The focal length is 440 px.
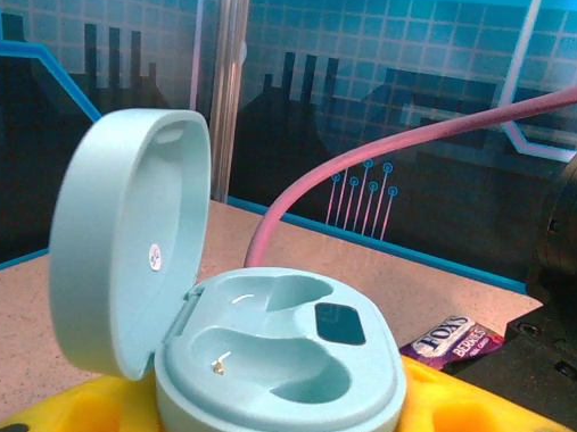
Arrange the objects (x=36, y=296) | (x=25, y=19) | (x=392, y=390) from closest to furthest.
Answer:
1. (x=392, y=390)
2. (x=36, y=296)
3. (x=25, y=19)

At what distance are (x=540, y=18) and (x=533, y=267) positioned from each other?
620 mm

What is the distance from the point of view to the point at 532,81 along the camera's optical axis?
0.674m

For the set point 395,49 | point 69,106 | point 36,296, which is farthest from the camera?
point 395,49

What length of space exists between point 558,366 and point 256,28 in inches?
32.44

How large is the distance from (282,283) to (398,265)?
0.645 meters

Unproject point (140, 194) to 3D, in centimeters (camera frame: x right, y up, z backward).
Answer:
(-2.5, 0.4, -7.4)

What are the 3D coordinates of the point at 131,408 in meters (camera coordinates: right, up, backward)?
(-0.023, -0.029, -0.064)

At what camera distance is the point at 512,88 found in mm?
687

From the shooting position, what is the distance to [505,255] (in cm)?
74.6

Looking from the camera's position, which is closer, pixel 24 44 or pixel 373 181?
pixel 24 44

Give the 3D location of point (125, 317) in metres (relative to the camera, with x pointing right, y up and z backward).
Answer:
(-0.024, -0.015, -0.065)

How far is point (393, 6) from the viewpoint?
73.2 centimetres

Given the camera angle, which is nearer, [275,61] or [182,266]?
[182,266]

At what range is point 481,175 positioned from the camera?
2.412 feet

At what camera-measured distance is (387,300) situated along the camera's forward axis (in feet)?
1.960

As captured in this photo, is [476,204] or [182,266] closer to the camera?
[182,266]

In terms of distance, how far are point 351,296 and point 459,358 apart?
386 mm

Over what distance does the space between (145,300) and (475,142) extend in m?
0.742

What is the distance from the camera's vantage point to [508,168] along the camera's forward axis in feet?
2.346

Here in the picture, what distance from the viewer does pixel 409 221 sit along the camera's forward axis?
2.642 ft

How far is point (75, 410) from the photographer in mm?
65

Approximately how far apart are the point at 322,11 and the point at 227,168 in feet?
1.167
